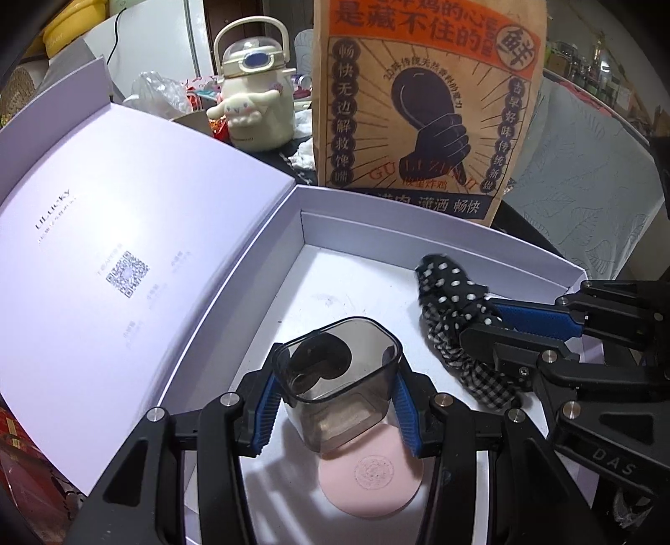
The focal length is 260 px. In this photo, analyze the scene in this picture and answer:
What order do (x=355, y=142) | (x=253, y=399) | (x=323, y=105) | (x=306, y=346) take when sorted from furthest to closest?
(x=355, y=142) > (x=323, y=105) > (x=306, y=346) > (x=253, y=399)

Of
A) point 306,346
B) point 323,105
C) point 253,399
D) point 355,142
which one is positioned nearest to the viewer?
point 253,399

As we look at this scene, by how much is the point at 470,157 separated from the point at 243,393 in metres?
0.190

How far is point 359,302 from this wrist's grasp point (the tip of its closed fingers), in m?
0.051

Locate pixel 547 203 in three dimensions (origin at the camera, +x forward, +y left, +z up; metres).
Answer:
(0.492, -0.578, 0.218)

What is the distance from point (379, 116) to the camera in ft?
0.419

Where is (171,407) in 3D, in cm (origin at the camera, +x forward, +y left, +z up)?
(8.8, 7.3, -5.5)

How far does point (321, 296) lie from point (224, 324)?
0.073 meters

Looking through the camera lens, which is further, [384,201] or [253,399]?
[384,201]

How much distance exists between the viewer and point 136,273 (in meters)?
0.096

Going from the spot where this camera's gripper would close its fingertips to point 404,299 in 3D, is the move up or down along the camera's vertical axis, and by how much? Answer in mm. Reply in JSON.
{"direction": "up", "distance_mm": 24}

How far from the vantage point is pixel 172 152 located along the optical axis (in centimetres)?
13.0

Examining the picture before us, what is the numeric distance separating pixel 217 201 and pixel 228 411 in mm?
111

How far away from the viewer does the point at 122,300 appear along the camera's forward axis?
89 millimetres

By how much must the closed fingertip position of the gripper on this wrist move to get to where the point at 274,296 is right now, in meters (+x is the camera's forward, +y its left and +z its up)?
(0.043, 0.041, 0.026)

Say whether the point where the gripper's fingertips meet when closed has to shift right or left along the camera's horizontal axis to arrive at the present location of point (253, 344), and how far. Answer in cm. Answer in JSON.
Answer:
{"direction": "left", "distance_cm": 5.1}

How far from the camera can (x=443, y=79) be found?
10.5 centimetres

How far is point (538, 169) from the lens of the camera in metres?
0.486

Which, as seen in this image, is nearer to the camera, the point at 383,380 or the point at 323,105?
the point at 383,380

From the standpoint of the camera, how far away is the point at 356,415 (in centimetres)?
9.0

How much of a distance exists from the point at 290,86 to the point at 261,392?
32.5cm

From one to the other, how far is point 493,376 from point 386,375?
80mm

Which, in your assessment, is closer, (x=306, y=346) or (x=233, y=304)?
(x=306, y=346)

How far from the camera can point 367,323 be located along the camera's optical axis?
0.330 feet

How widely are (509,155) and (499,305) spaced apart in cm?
11.8

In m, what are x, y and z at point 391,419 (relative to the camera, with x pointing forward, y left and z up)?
(0.125, -0.032, -0.074)

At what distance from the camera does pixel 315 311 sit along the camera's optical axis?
16.9 cm
